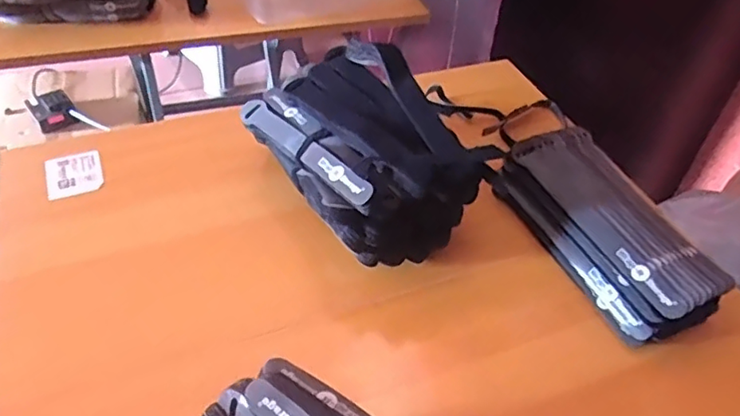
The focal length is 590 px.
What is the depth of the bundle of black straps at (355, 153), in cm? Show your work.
Edge pixels: (303, 69), (446, 245)
Physical span ≈ 19.5 cm
Span in the image = sqrt((446 - 303)^2 + (245 - 69)^2) = 227 px
Distance from the camera = focal length * physical span / span in the image = 590 * 19.5 / 227 = 50.7 cm
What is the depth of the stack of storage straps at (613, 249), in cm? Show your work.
Edge pixels: (516, 142), (697, 324)
Physical span ≈ 22.5 cm
Span in the image = sqrt((697 - 516)^2 + (324 - 142)^2) = 257 px
Distance from the camera = focal length * physical span / span in the image = 590 * 22.5 / 257 = 51.7 cm
